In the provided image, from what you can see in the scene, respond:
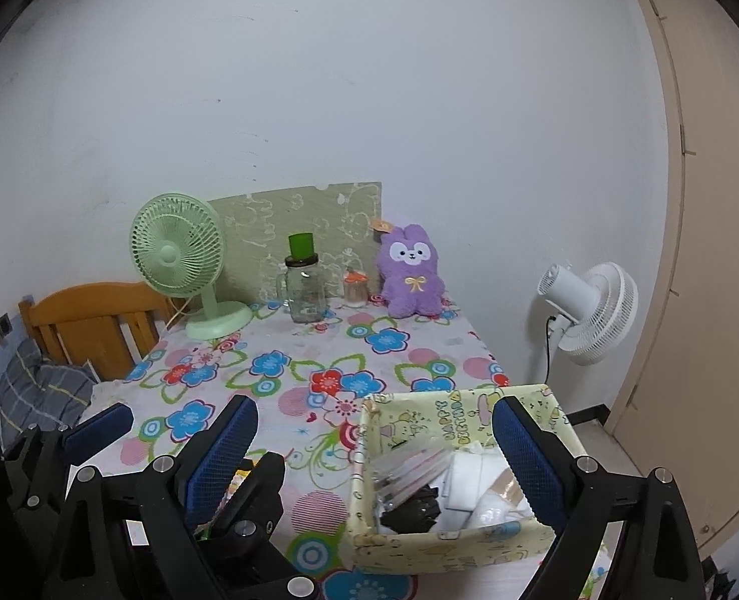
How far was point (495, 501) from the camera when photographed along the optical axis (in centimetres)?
21.8

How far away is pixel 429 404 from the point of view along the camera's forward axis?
0.289 meters

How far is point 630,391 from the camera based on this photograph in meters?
0.929

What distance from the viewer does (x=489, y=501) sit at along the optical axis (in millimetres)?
220

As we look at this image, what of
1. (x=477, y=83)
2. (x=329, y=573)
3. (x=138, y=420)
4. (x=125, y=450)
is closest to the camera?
(x=329, y=573)

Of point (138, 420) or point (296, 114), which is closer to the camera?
point (138, 420)

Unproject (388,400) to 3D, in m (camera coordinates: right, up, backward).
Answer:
(0.019, -0.098, -0.291)

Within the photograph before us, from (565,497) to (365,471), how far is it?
191 mm

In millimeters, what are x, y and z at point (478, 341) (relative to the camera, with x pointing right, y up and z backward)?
(208, -77, -562)

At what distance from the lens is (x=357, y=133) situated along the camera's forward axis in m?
0.653

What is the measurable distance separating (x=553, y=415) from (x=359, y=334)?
1.382 feet

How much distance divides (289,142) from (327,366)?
521mm

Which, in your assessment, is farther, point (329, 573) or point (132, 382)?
point (132, 382)

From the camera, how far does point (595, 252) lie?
79.6 centimetres

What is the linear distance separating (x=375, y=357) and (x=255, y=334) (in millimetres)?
274

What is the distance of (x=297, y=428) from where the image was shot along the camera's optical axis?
382mm

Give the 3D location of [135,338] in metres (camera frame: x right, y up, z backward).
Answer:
(-0.749, -0.111, -0.772)

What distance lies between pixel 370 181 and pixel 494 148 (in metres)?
0.332

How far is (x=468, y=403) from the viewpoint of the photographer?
288mm

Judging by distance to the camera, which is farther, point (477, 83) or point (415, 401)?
point (477, 83)

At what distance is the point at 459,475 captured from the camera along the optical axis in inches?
10.35

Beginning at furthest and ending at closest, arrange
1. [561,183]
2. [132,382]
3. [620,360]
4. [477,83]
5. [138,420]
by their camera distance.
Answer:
[620,360] > [561,183] > [477,83] > [132,382] > [138,420]

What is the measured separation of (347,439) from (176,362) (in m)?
0.406
